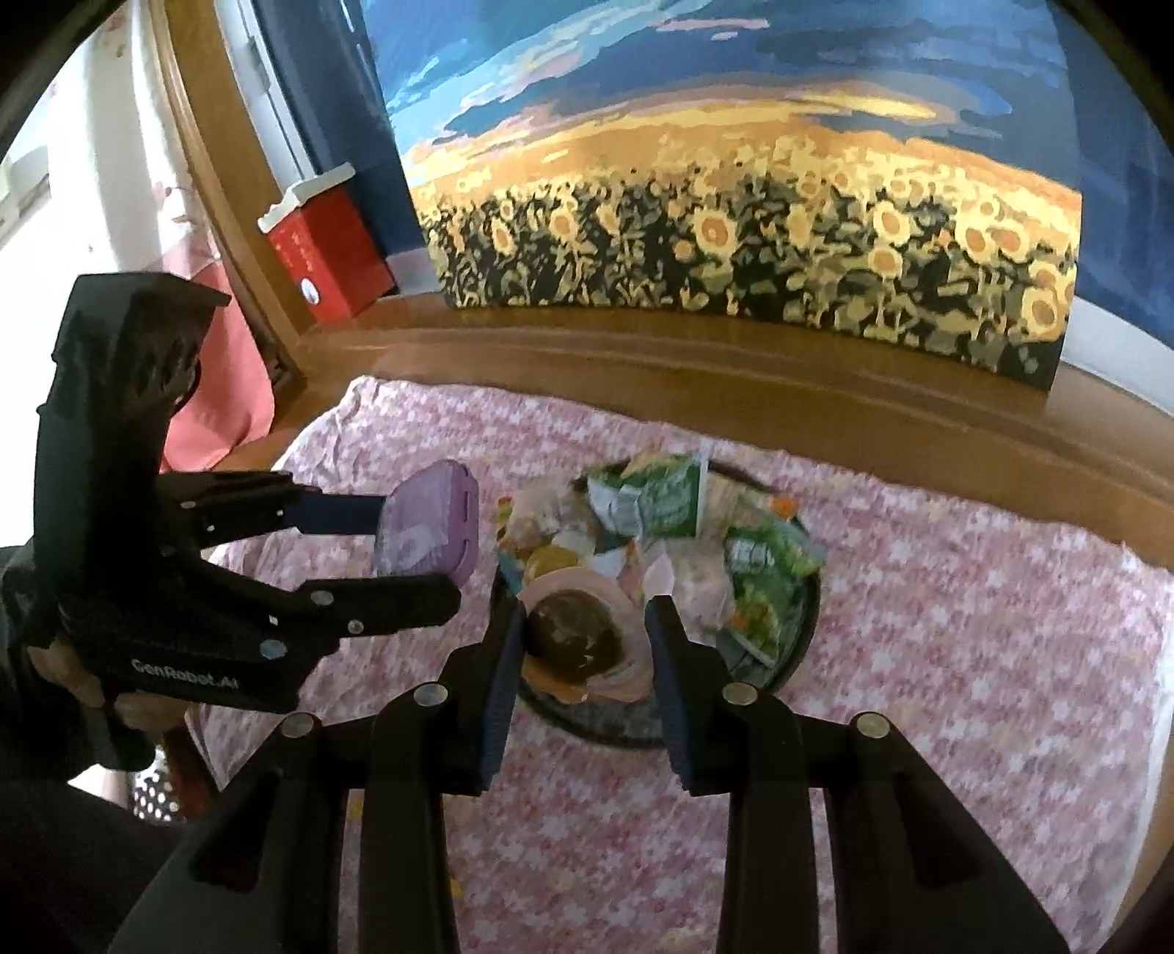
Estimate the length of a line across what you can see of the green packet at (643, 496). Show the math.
Physical size ~ 5.9 cm
Edge pixels: (588, 496), (704, 496)
Apparent size = 704 - 588 = 116 px
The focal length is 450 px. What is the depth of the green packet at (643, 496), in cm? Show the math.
Distance = focal length * physical size / apparent size = 450 * 5.9 / 116 = 22.9 cm
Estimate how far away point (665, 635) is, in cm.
10.2
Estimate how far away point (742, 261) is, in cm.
23.2
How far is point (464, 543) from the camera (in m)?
0.155
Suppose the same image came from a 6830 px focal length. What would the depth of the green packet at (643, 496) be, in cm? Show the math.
Distance = focal length * physical size / apparent size = 6830 * 5.9 / 116 = 347.4 cm
